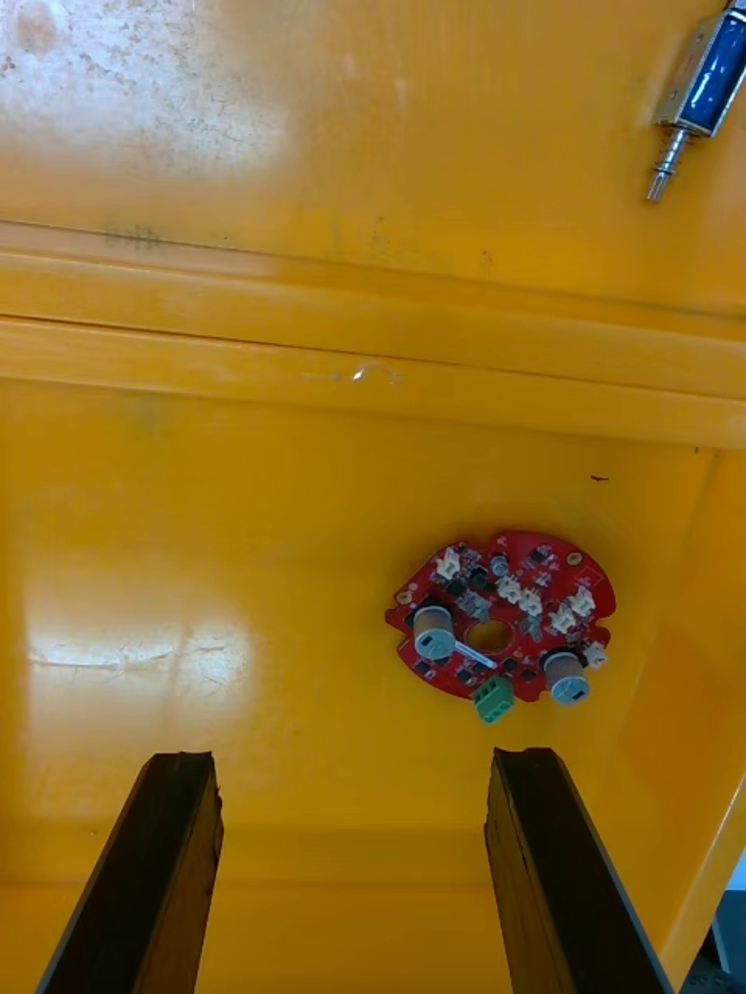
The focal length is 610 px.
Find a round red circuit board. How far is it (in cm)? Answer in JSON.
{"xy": [544, 584], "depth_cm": 24.5}
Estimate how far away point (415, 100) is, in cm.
19.2
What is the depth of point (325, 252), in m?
0.207
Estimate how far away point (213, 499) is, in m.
0.236
